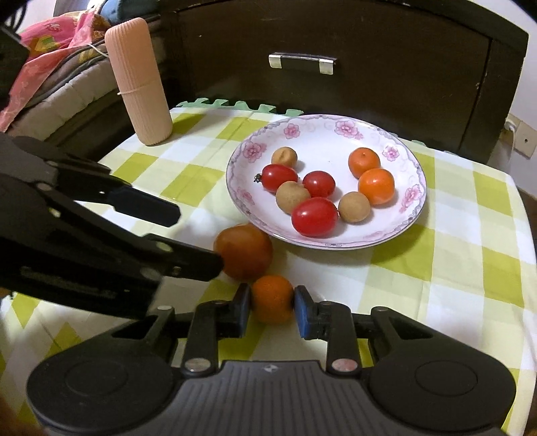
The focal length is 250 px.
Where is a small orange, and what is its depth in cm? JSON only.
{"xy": [273, 303], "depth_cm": 13.3}
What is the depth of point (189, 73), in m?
0.375
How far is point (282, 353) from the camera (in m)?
0.157
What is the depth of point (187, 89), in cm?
40.7
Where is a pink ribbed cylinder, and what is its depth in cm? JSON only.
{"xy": [141, 84], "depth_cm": 24.5}
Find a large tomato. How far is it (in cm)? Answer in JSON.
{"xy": [243, 252], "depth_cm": 16.6}
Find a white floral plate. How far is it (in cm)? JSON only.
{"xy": [411, 214], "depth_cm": 17.3}
